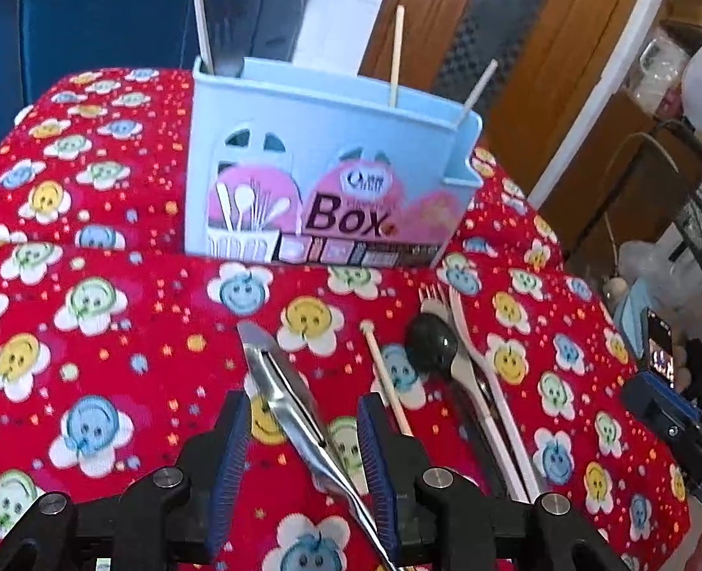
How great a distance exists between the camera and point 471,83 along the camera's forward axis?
135.7 cm

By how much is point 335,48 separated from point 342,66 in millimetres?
84

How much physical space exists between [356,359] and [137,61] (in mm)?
851

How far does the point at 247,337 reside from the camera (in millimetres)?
196

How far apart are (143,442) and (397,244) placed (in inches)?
7.73

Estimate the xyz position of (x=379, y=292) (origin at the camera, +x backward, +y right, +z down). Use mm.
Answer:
(-252, 18, 4)

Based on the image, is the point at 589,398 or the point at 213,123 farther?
the point at 589,398

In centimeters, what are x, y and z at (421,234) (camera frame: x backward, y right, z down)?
(-26.7, 4.9, -3.4)

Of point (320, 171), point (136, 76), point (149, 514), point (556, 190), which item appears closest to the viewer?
point (149, 514)

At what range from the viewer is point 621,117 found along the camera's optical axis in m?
1.027

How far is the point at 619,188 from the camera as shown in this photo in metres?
0.559

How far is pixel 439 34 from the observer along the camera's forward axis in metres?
1.255

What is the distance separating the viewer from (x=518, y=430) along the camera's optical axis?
0.213m

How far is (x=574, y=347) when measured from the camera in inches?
11.21

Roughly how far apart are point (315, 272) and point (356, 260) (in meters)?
0.033

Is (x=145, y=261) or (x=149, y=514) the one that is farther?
(x=145, y=261)

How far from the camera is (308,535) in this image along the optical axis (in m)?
0.142

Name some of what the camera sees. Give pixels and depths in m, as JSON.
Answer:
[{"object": "pale fork", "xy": [464, 376], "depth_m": 0.216}, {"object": "light blue utensil box", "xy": [325, 169], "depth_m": 0.208}, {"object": "chopstick", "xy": [384, 375], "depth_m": 0.204}, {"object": "dark spoon", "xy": [435, 348], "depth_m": 0.214}, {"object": "red flowered tablecloth", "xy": [74, 348], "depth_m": 0.158}]
